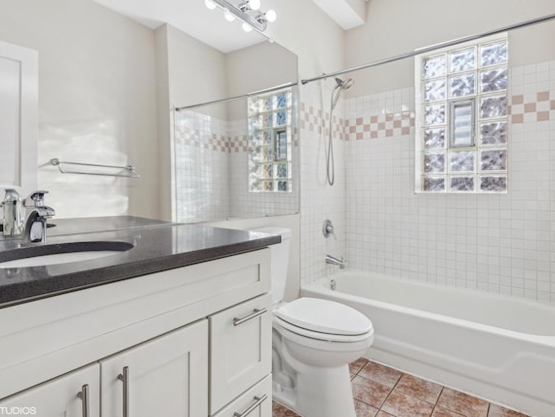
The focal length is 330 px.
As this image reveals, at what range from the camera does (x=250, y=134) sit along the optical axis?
200cm

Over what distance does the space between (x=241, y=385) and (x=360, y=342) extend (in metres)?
0.66

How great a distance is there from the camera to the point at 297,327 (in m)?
1.57

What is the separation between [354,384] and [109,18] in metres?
2.12

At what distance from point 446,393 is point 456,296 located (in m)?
0.78

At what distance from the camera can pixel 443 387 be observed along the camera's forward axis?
1862 millimetres

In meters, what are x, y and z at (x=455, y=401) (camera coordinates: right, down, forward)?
(0.92, 0.99, 1.73)

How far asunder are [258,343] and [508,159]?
84.0 inches

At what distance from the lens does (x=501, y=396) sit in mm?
1701

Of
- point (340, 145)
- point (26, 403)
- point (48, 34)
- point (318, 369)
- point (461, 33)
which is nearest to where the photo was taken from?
point (26, 403)

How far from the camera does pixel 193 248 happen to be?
0.86 metres

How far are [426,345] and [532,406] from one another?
501 millimetres

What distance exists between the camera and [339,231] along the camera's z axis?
2.89 meters

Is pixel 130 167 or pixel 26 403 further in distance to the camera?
pixel 130 167

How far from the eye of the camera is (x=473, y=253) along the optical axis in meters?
2.40

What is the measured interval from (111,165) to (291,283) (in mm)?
1473

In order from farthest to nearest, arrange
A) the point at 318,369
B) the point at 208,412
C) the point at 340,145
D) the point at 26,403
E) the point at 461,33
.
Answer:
1. the point at 340,145
2. the point at 461,33
3. the point at 318,369
4. the point at 208,412
5. the point at 26,403

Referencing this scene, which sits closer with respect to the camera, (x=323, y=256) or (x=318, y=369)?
(x=318, y=369)

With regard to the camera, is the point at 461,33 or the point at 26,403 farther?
the point at 461,33

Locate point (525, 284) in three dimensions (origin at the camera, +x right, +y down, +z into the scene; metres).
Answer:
(1.62, 0.50, 2.22)

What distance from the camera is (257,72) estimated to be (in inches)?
77.9

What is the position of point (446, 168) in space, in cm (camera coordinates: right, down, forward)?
(128, -30, 255)

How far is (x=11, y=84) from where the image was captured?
3.27 feet
